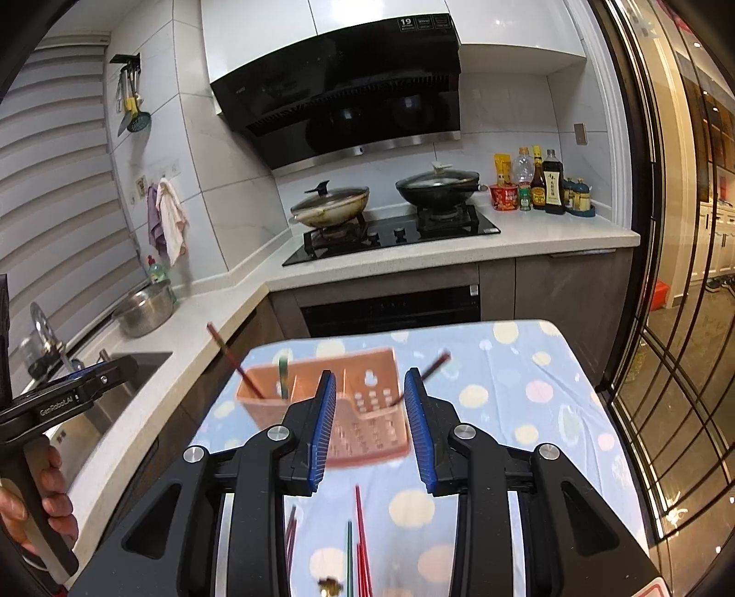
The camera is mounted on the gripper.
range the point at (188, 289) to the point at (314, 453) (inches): 45
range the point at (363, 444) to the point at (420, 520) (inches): 5
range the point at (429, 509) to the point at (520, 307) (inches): 30
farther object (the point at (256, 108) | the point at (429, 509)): point at (256, 108)
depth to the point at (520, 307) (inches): 33
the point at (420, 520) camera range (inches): 10
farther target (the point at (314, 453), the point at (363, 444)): point at (363, 444)
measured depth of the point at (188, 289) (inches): 38
